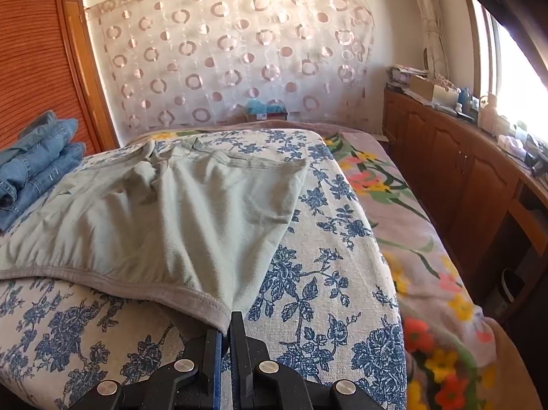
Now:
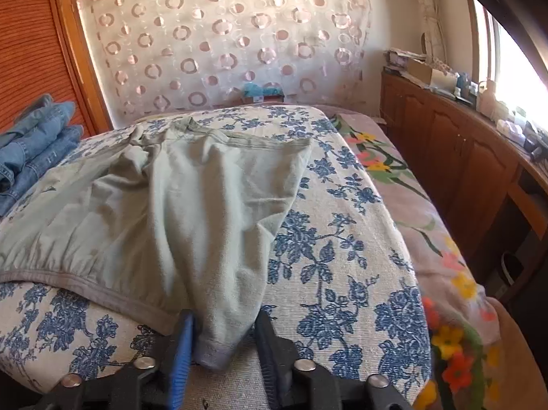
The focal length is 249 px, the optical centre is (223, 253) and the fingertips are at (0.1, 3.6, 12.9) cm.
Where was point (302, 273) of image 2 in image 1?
[283, 311]
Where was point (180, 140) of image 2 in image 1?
[186, 158]
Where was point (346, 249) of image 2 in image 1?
[330, 287]
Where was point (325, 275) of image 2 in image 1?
[306, 313]
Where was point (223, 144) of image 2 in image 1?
[225, 165]
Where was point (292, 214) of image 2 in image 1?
[280, 249]
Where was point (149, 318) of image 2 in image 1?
[139, 348]
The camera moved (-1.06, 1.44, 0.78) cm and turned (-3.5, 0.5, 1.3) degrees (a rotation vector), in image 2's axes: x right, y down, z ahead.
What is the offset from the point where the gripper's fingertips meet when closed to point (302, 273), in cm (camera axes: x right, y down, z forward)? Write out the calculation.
In image 1: (283, 311)
Lens distortion: small
Corrected for the turn = (283, 311) rotated by (3.5, -0.5, -1.3) degrees = (281, 294)
Shift in x = 281 - 302 = -21 px
Pixels from centre = 281 - 223 = 58 px
Depth = (focal length · move right - pixels from centre · move ahead) / shift = (249 · (-1.06) - 58 · 0.78) / (-21) = (-263.94 - 45.24) / (-21) = -309.18 / (-21) = 14.7 cm
Right of the camera ≈ 4.9 cm
Down from the camera ≈ 1.2 cm
From the fingertips = (right, down, depth) - fingertips = (4.9, 1.2, 14.7) - (0.1, 3.6, 12.9) = (4.8, -2.4, 1.8) cm
Would the fingertips close on that exact spot? no
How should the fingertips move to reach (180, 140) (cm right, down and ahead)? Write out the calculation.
In image 1: (186, 158)
Lens distortion: too large to triangulate
Depth ≈ 29.9 cm
Right of the camera ≈ -5.5 cm
Down from the camera ≈ -14.8 cm
From the fingertips = (right, down, depth) - fingertips = (-5.5, -14.8, 29.9) - (0.1, 3.6, 12.9) = (-5.6, -18.4, 17.0) cm
Would the fingertips close on that exact spot? no
